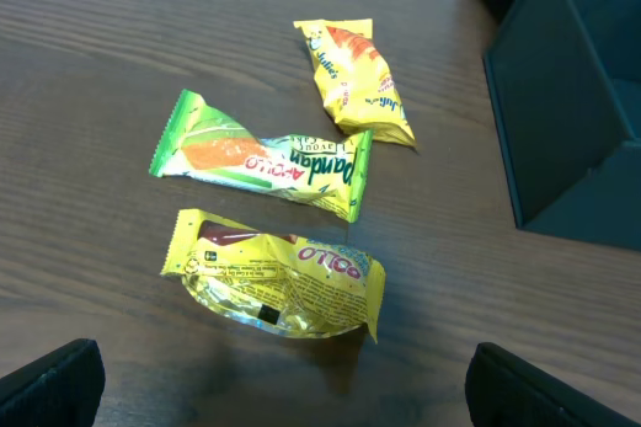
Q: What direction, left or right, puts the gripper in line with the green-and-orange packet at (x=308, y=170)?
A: Right.
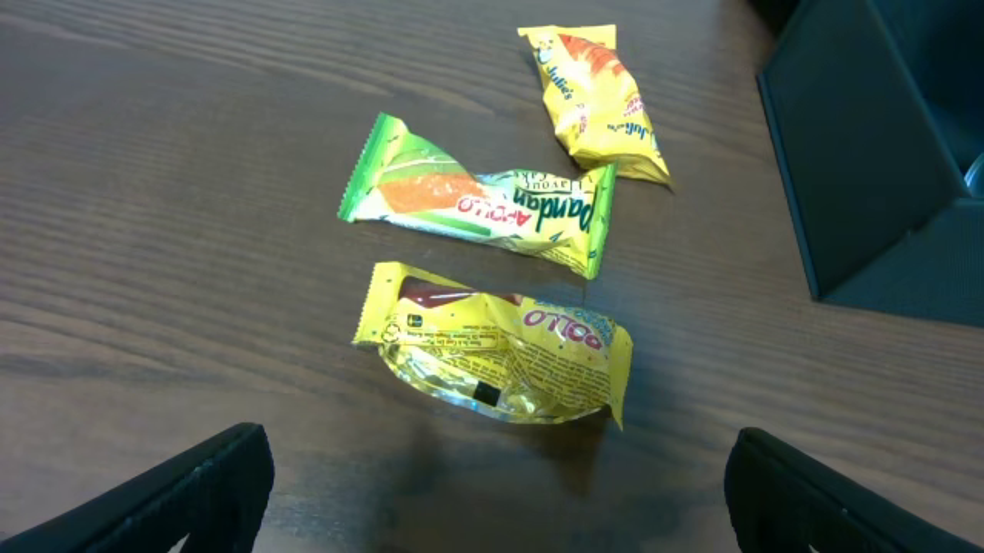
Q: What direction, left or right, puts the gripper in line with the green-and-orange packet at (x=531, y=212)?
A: Right.
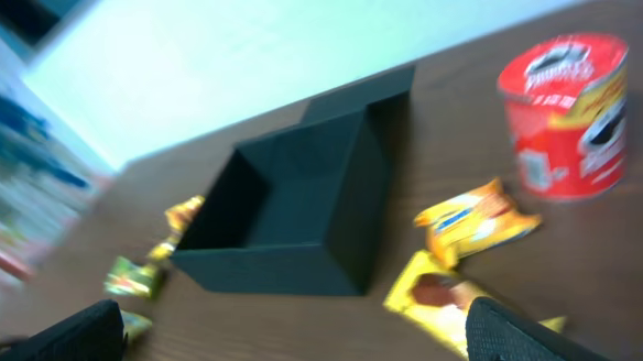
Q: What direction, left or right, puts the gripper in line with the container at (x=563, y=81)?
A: Right.
